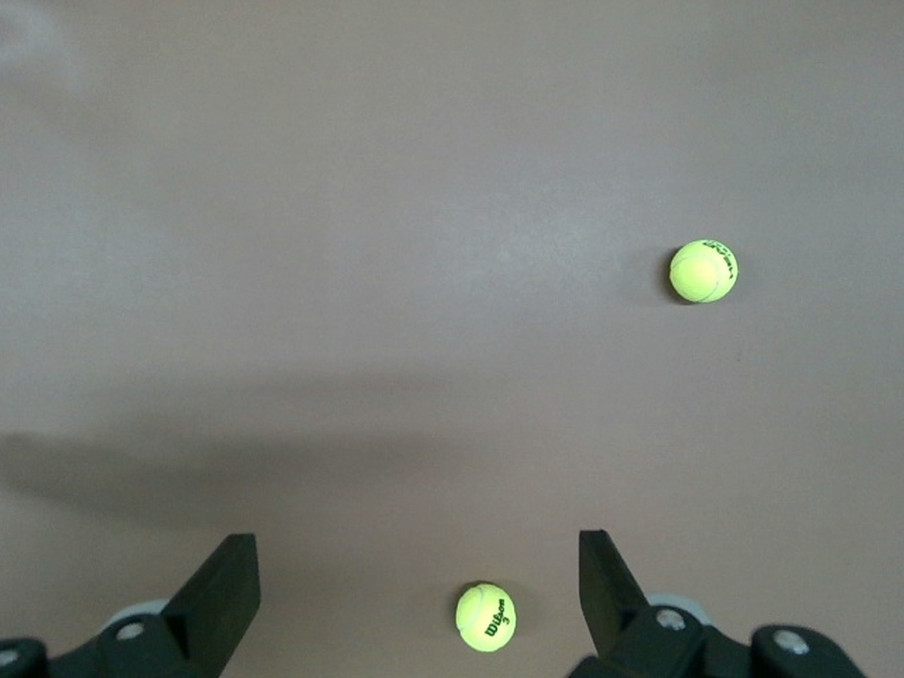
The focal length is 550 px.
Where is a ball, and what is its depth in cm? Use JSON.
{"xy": [485, 613], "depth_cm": 59.6}
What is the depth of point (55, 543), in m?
0.648
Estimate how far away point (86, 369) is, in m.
0.629
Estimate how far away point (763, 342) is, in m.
0.627
